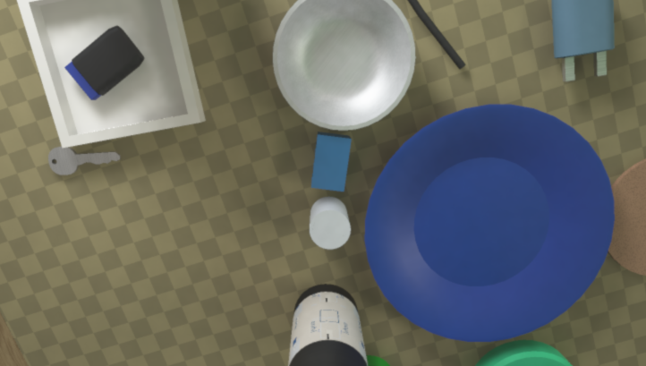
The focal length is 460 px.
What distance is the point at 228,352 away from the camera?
0.381 m

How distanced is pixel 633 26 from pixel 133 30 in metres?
0.356

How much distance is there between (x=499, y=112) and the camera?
12.74 inches

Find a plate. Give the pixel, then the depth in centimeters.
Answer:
(489, 223), 35.6 centimeters

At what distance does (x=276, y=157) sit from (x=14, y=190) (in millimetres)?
206

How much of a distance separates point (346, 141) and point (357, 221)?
7.0cm

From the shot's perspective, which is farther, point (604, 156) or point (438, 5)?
point (604, 156)

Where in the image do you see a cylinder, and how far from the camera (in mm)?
[329,223], 318 mm

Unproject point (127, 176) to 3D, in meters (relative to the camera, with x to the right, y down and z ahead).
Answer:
(-0.150, -0.005, 0.349)

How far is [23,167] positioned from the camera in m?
0.347

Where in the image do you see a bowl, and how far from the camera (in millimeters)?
(344, 55), 328 millimeters

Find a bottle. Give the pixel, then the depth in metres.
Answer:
(327, 351), 0.275 metres

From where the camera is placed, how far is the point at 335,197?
1.162 feet

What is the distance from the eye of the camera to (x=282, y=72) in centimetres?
31.4

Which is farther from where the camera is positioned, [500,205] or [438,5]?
[500,205]

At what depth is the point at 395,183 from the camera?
1.106 ft

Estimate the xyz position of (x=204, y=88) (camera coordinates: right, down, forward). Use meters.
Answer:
(-0.087, -0.070, 0.336)

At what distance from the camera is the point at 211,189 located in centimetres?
35.2

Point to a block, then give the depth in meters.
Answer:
(331, 161), 0.327 meters

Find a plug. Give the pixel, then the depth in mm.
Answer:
(105,63), 317 mm

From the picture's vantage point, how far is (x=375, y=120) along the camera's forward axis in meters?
0.317

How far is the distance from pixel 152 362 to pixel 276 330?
0.363 feet
